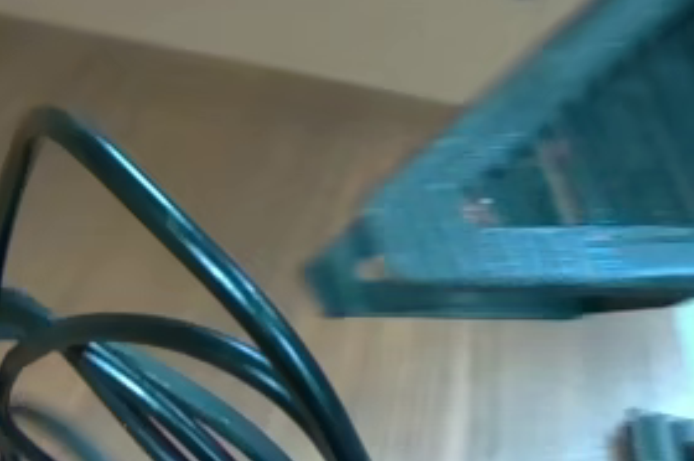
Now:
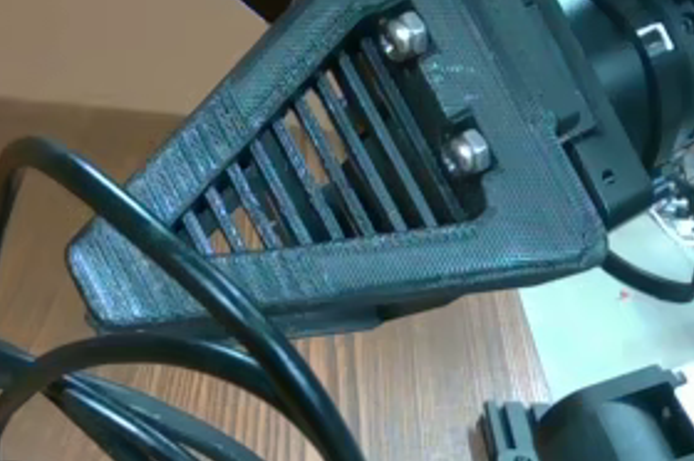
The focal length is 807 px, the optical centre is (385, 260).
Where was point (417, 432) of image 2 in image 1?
[557, 429]
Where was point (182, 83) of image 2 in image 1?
[353, 50]
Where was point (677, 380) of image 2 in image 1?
out of view
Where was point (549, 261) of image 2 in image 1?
out of view
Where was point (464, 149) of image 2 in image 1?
out of view
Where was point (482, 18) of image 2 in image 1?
out of view
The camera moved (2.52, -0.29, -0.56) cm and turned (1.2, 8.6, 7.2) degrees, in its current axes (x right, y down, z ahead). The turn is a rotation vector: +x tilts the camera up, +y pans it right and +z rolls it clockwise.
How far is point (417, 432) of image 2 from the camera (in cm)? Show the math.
Match in image 1: (557, 429)
Lens distortion: small
Without the rotation = (557, 429) rotated by (-1.2, -8.6, -7.2) degrees = (455, 428)
Disparity in x = 455 − 417 = 38 px
Pixels from centre = 455 − 385 = 70 px
Depth = (focal length × move right − pixels from centre × move ahead) / disparity = (807 × 2.52 − 70 × (-0.56)) / 38 = (2033.64 − (-39.2)) / 38 = 2072.84 / 38 = 54.5 cm
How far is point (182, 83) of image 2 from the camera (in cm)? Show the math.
Match in image 1: (353, 50)
Lens distortion: small
Without the rotation = (353, 50) rotated by (-1.2, -8.6, -7.2) degrees = (205, 77)
Disparity in x = 205 − 182 = 23 px
Pixels from centre = 205 − 385 = -180 px
Depth = (focal length × move right − pixels from centre × move ahead) / disparity = (807 × 2.52 − (-180) × (-0.56)) / 23 = (2033.64 − 100.8) / 23 = 1932.84 / 23 = 84.0 cm
